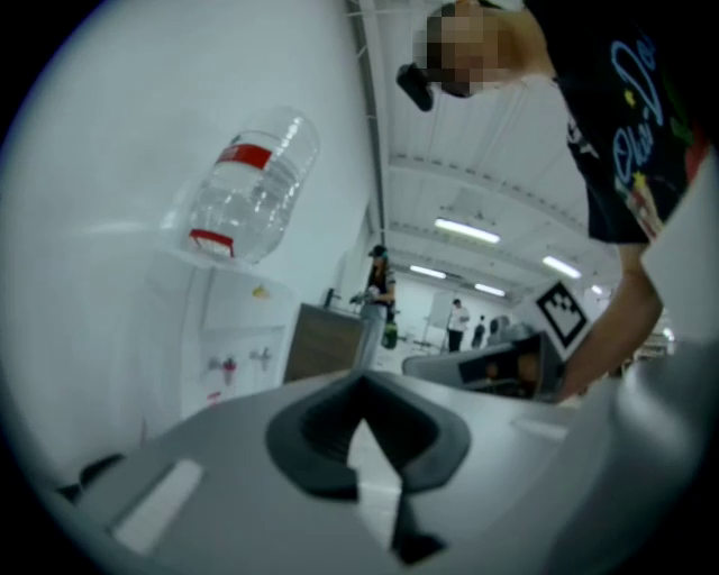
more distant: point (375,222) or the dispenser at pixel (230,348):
Point (375,222)
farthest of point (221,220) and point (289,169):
Point (289,169)
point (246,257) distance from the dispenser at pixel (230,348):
20 cm
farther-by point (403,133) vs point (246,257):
124 cm
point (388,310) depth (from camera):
207 cm
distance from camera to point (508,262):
329 cm
